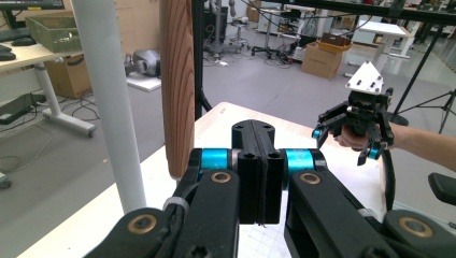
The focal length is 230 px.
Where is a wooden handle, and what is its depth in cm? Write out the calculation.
Location: (176, 36)
Edges: (161, 90), (194, 88)
Size in the image = √((194 - 161)² + (90 - 88)²) = 33 px
Physical size ≈ 1.7 cm
Depth = focal length × physical size / size in the image = 230 × 1.7 / 33 = 11.8 cm
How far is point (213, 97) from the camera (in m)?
2.382
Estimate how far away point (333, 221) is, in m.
0.054
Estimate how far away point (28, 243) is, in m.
1.027
